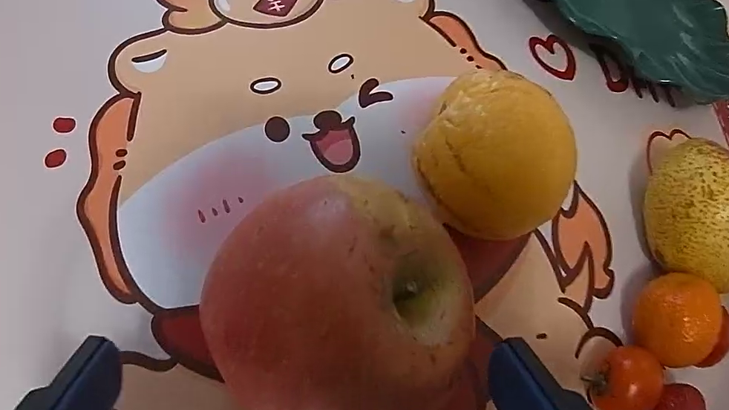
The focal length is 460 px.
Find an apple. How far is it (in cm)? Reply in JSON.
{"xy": [337, 313], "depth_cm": 8.5}
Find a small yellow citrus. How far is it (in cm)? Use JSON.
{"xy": [494, 158], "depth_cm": 11.6}
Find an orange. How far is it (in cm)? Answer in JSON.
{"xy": [679, 309], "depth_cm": 11.7}
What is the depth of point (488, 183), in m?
0.119
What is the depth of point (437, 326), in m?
0.094
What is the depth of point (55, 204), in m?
0.145
